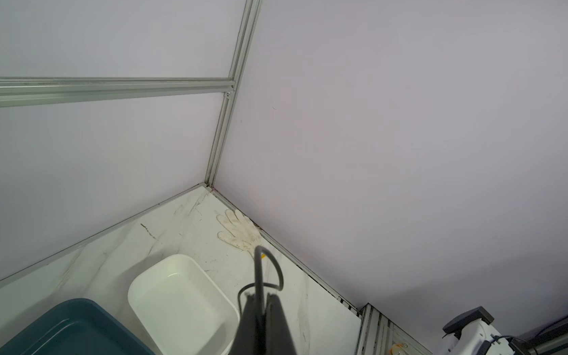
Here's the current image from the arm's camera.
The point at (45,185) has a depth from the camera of 42.5cm.
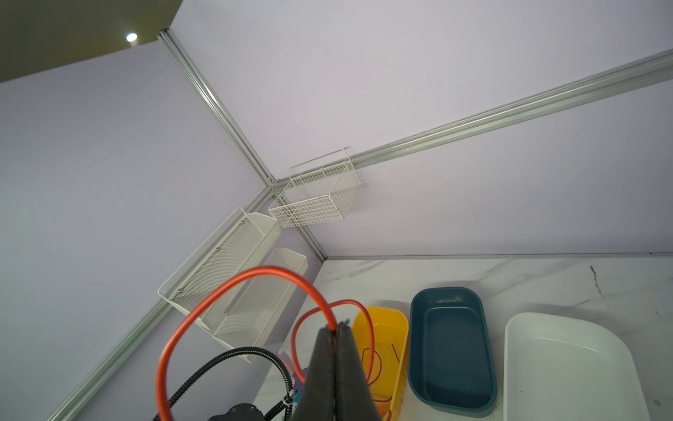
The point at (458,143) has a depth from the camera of 54.8cm.
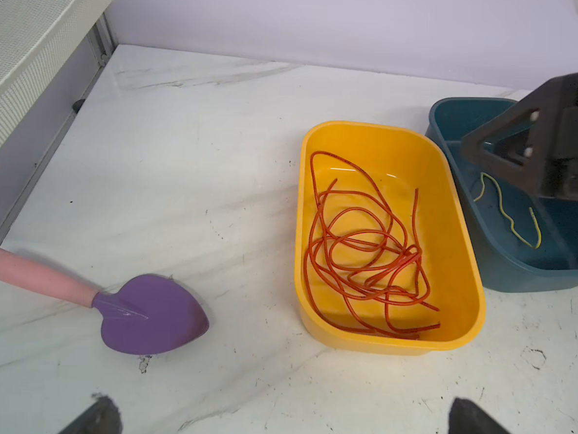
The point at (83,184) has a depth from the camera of 39.3cm.
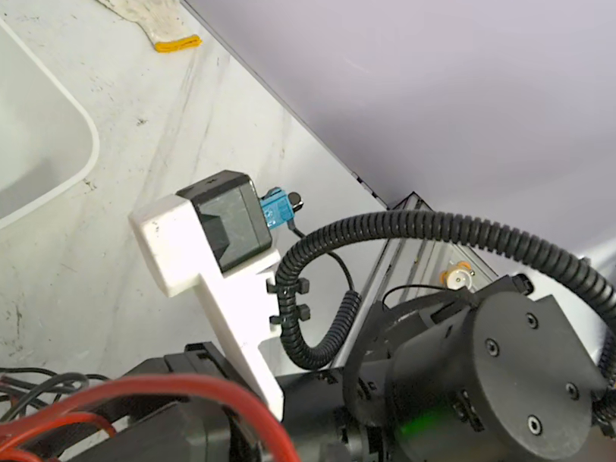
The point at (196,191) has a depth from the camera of 19.1cm.
